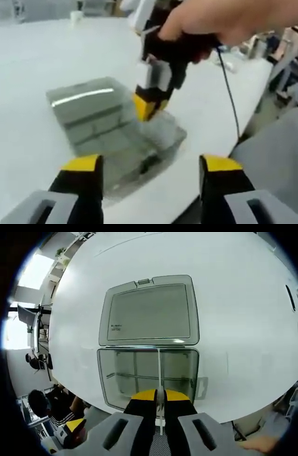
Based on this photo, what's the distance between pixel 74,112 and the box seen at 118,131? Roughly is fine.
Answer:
9 cm.
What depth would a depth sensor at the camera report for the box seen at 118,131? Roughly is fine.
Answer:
30 cm.
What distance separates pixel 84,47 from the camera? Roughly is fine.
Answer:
56 cm.
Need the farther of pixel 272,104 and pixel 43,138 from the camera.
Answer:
Pixel 272,104.
